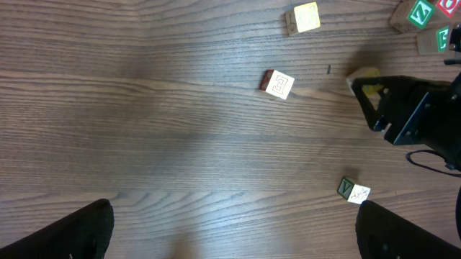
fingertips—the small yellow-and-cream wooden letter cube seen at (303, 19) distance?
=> 10.6in
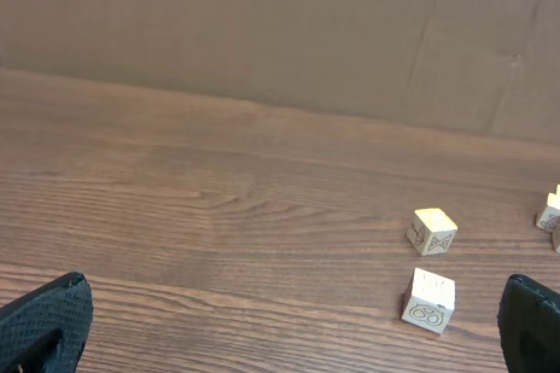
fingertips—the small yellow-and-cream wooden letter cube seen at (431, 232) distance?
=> 11.2in
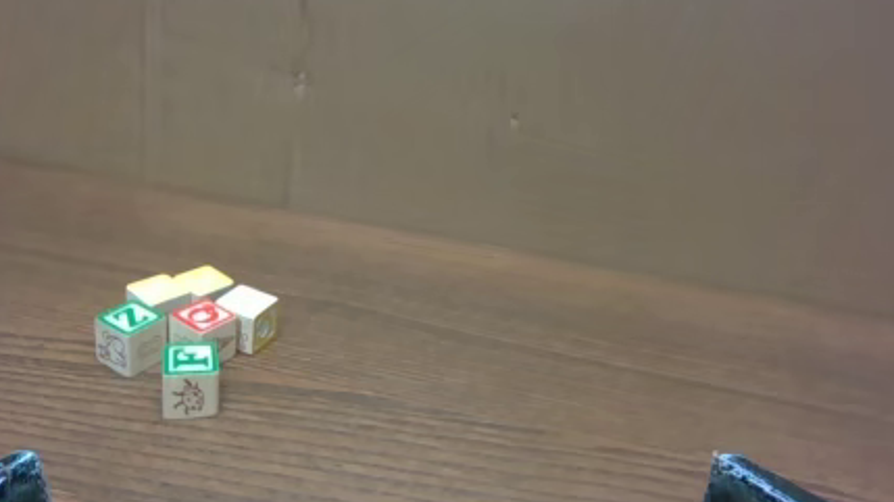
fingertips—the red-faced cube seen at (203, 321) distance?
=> 13.0in
